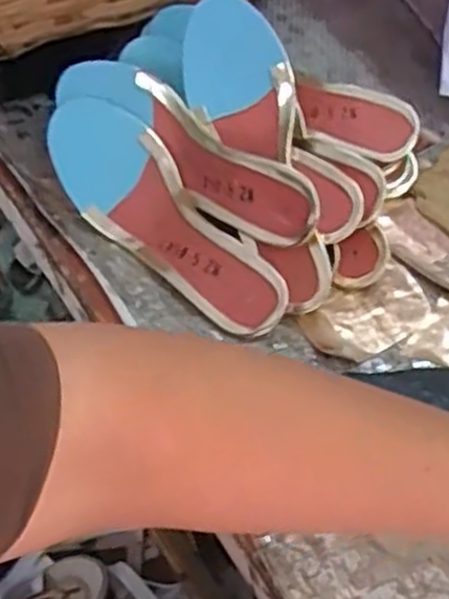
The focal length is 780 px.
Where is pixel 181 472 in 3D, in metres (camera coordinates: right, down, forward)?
(-0.016, 0.068, 0.305)

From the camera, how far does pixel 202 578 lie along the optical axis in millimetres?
980

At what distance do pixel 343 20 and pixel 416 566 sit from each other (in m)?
0.505

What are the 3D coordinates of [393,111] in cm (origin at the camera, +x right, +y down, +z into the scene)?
(12.1, -13.2, 56.4)

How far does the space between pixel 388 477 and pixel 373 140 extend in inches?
12.59

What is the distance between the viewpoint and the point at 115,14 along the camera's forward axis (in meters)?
0.607

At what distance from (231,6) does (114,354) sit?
0.990 feet

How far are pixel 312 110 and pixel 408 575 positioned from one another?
33.7 cm

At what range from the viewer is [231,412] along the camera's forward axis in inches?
11.74

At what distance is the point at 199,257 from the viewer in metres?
0.535

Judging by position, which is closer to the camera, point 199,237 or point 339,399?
point 339,399

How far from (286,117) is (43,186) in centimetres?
19.7

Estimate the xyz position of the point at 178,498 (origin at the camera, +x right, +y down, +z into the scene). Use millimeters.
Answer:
(-18, 80, 313)

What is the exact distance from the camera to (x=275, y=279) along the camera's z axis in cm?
50.4

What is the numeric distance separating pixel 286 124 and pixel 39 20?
193 millimetres

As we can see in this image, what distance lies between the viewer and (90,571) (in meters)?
1.115

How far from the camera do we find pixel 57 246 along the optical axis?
0.574 meters

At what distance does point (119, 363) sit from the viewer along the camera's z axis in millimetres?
308

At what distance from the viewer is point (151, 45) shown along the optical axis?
1.920ft
